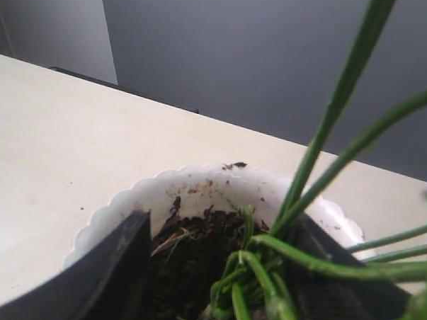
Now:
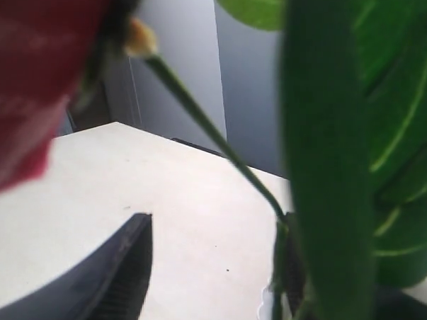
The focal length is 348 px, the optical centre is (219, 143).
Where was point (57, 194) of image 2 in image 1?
out of view
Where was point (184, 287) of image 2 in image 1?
[33, 209]
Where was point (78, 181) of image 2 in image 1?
out of view
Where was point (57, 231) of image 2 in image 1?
out of view
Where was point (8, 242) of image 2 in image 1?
out of view
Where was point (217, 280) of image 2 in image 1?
[77, 198]
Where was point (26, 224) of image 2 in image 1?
out of view
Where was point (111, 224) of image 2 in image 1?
out of view
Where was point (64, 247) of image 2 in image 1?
out of view
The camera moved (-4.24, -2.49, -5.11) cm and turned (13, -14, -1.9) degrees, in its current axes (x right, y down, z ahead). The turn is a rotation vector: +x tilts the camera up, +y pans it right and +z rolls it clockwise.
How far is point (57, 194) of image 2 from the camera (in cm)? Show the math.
In image 1: out of view, so can't triangulate
Depth by eye ≈ 51.6 cm
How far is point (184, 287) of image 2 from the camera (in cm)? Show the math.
In image 1: (33, 209)
Lens distortion: small
With the camera's turn undone = (33, 209) rotated by (-13, 14, 1.9) degrees = (120, 281)
Shift in x = 120 − 184 = -64 px
Pixels from centre = 120 − 219 = -99 px
Depth = (focal length × move right − pixels from centre × move ahead) ÷ shift = (348 × (-4.24) − (-99) × (-5.11)) ÷ (-64) = (-1475.52 − 505.89) ÷ (-64) = -1981.41 ÷ (-64) = 31.0 cm
